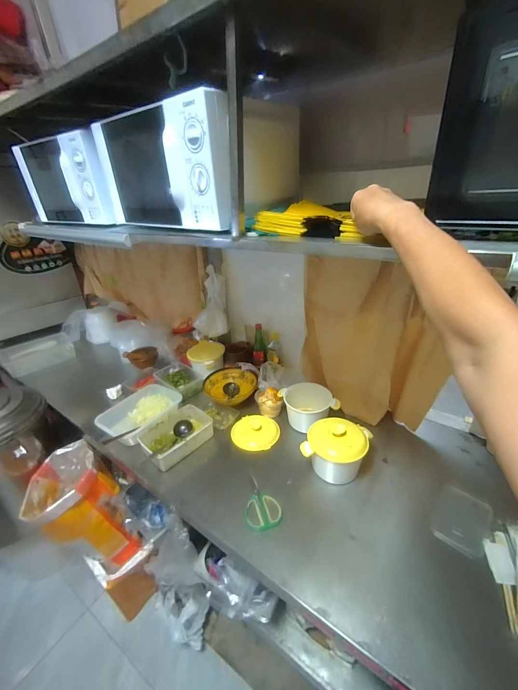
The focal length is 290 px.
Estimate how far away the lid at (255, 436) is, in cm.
109.6
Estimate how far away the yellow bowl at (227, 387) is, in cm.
129.0
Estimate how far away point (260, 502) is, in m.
0.849
